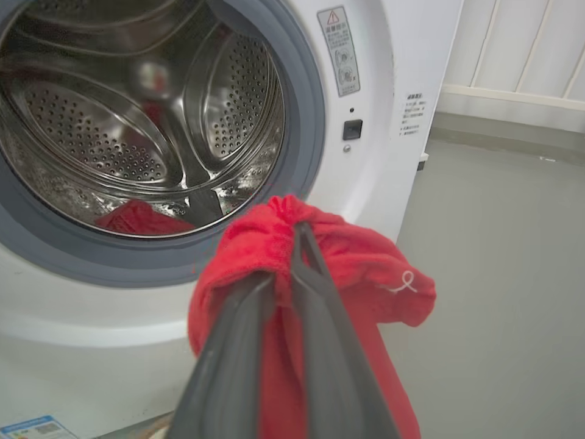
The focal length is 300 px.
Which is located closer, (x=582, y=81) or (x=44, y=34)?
(x=44, y=34)

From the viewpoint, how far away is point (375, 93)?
31.8cm

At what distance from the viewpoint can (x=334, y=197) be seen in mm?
387

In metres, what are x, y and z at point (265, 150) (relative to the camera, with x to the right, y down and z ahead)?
(-0.063, -0.157, 0.678)

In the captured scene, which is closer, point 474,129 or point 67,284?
point 67,284

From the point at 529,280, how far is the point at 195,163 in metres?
0.890

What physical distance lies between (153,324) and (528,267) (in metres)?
0.922

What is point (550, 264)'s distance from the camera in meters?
0.819

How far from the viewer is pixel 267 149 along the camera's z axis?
2.190 feet

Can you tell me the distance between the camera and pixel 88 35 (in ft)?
1.577

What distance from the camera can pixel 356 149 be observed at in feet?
1.168

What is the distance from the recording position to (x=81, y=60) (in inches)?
19.61

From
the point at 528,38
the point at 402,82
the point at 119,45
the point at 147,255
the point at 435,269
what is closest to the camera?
the point at 402,82

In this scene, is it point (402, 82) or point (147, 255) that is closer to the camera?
point (402, 82)

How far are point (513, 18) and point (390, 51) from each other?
170.4 cm

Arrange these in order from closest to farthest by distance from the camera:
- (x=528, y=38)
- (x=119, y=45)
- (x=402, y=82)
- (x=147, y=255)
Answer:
(x=402, y=82)
(x=147, y=255)
(x=119, y=45)
(x=528, y=38)

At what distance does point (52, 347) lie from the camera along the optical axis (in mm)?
337

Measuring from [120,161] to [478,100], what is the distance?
1.789 metres

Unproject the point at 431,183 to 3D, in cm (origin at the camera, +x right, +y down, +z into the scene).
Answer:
(54.4, -14.2, 118.1)

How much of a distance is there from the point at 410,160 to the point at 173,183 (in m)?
0.537

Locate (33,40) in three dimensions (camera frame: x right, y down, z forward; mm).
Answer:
(-425, -294, 461)

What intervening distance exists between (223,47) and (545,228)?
107.5 cm

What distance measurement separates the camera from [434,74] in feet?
1.026
